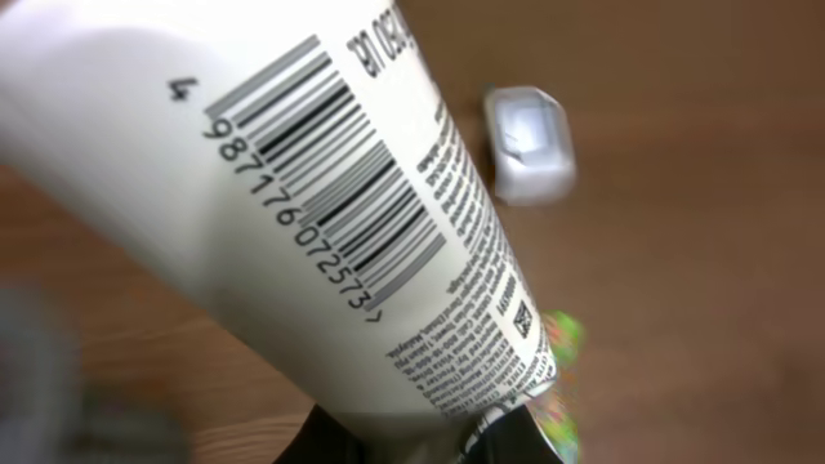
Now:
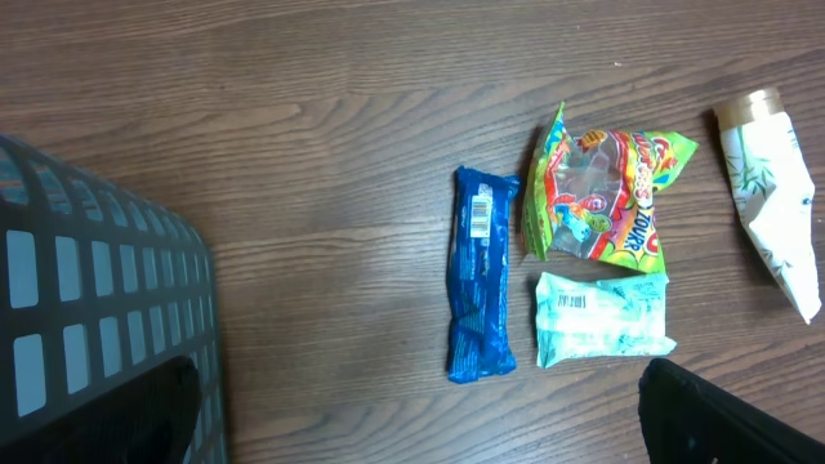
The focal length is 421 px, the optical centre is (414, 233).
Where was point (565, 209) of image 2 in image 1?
hidden
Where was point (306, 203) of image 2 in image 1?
[256, 390]
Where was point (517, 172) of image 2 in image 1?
hidden
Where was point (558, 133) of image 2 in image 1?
hidden
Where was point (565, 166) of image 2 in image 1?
hidden
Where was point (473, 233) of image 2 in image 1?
hidden
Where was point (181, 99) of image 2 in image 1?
[160, 305]
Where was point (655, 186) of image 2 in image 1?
[555, 359]
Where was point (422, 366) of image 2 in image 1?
out of view
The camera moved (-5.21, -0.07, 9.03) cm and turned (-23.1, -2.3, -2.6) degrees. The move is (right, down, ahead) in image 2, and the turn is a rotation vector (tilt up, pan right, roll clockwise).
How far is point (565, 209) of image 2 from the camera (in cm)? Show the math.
In image 1: hidden, so can't triangulate
Estimated depth ≈ 36.8 cm
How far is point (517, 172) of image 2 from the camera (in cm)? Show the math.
In image 1: hidden, so can't triangulate
Estimated depth ≈ 39.6 cm
